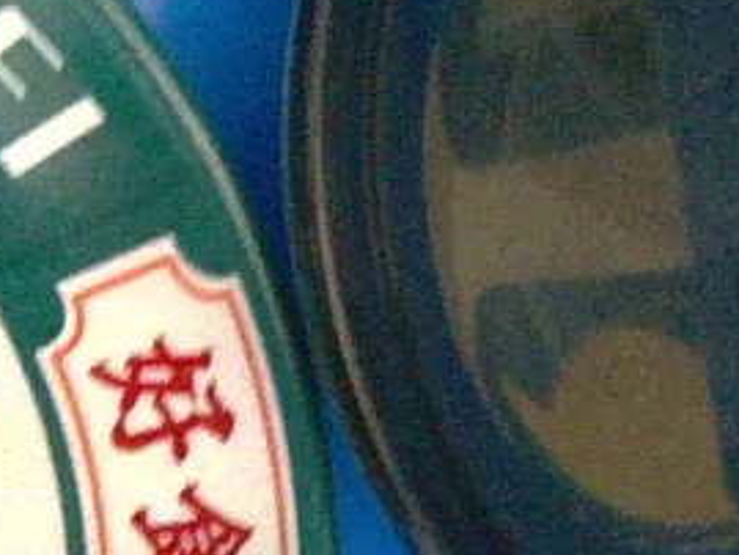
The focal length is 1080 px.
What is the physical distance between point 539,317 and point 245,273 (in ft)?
0.157

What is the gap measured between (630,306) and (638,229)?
0.011 m

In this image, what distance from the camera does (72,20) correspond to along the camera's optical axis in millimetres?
104

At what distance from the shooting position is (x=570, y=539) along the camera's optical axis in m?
0.141

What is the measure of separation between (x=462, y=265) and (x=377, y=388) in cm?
2.6

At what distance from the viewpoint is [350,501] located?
0.454ft

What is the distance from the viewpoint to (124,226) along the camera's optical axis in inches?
4.28

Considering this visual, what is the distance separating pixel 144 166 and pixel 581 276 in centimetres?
6.5

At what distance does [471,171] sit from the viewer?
0.137 m

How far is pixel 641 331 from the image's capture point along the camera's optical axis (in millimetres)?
154

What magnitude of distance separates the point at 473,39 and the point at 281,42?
0.024m

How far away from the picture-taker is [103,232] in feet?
0.355

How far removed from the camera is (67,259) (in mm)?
108

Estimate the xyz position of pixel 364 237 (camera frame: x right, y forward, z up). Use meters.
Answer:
(0.000, 0.117, 0.004)

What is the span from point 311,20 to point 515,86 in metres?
0.037

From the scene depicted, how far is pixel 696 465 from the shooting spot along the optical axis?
0.517 feet

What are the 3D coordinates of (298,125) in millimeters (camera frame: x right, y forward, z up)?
(-7, 114, 16)

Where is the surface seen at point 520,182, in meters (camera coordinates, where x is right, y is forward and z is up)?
(0.020, 0.142, 0.013)
